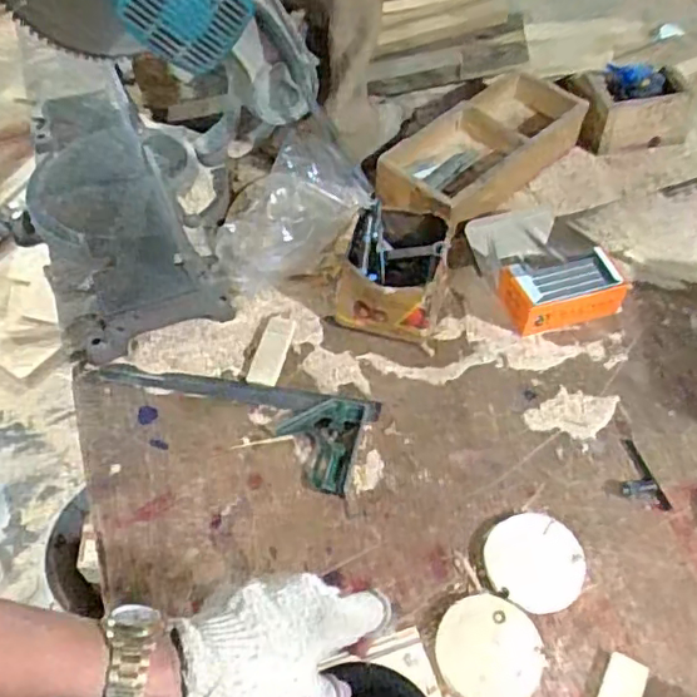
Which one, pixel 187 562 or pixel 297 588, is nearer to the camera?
pixel 297 588

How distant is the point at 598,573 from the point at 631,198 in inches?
18.86

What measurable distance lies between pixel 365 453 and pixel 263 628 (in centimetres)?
28.1

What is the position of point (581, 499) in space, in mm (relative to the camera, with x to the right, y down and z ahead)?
(207, 134, 623)

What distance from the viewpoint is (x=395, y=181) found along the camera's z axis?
80.2cm

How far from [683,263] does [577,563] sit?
38.6 centimetres

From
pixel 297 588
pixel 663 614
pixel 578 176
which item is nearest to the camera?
pixel 297 588

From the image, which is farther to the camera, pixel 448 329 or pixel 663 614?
pixel 448 329

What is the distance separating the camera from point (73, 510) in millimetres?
1126

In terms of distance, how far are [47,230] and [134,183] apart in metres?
0.11

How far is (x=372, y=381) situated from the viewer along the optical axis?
0.71 meters

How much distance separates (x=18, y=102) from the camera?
7.134ft

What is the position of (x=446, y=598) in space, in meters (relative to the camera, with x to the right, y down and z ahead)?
(0.081, 0.205, 0.574)

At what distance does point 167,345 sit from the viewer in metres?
0.74

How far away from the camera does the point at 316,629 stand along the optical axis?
402mm

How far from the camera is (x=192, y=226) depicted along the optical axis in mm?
768

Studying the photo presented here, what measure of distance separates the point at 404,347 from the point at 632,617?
0.33 m

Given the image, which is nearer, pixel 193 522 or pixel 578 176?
pixel 193 522

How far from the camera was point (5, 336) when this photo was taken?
5.384 ft

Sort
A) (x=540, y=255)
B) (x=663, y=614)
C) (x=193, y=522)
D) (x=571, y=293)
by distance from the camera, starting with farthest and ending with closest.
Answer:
(x=540, y=255) > (x=571, y=293) > (x=193, y=522) > (x=663, y=614)

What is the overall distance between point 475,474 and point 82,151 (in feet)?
2.02

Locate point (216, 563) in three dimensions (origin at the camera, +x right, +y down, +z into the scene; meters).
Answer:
(-0.114, 0.185, 0.605)

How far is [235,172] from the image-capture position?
87.7 centimetres
